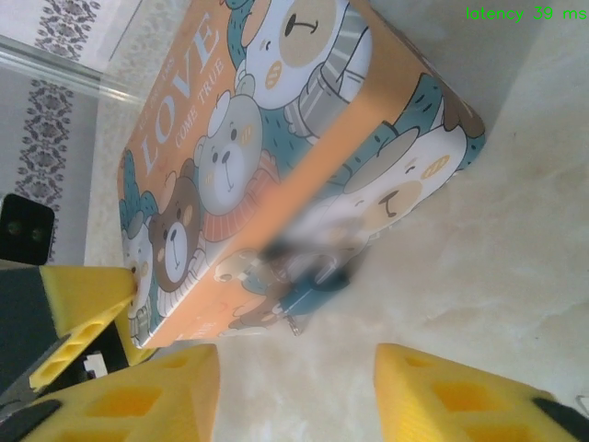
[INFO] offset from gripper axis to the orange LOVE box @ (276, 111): 1 centimeter to the left, then 6 centimeters up
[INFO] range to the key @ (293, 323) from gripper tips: 11 centimeters
